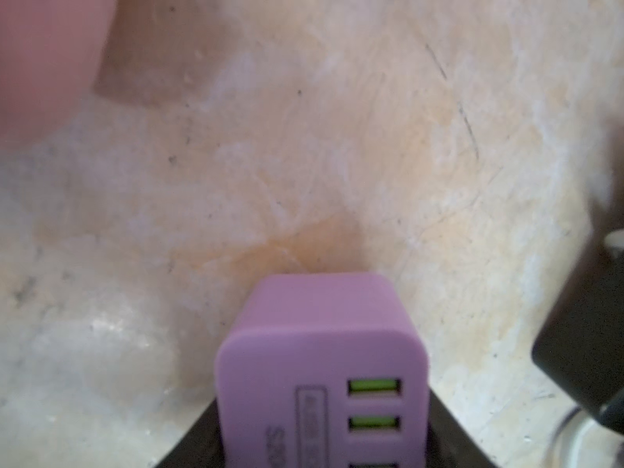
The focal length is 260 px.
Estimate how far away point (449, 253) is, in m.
0.114
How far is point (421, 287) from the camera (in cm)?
11.3
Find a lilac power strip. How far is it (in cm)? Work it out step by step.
Position in the image: (323, 359)
Endpoints: (215, 370), (427, 370)
Size in pixels = 427 - 215 = 212 px
Real size: about 4.9 cm
Depth = focal length * real size / size in pixels = 260 * 4.9 / 212 = 6.0 cm
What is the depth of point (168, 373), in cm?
9.2
